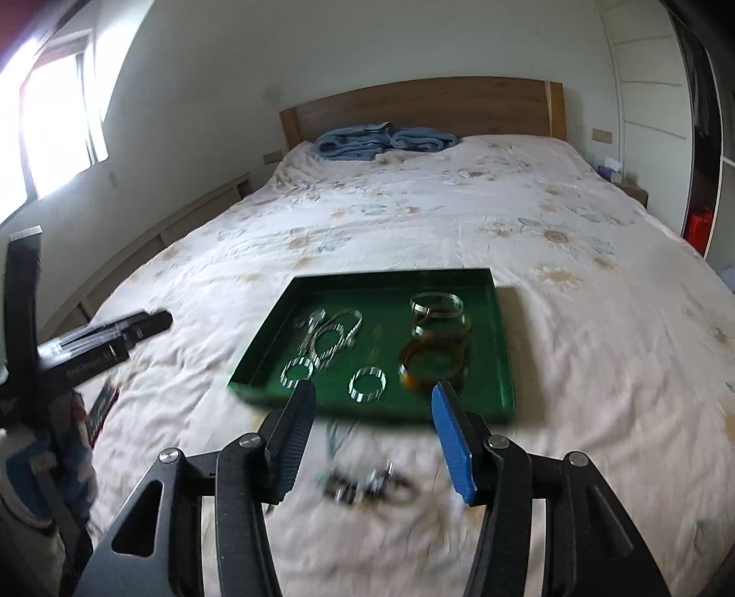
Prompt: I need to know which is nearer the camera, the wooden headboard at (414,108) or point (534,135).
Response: point (534,135)

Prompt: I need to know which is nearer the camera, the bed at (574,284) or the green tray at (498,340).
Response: green tray

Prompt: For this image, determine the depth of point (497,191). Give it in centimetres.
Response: 73.4

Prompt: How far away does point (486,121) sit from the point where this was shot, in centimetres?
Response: 131.2

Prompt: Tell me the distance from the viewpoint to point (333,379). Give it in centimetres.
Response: 30.8

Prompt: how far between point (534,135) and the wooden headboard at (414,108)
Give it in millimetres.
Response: 727

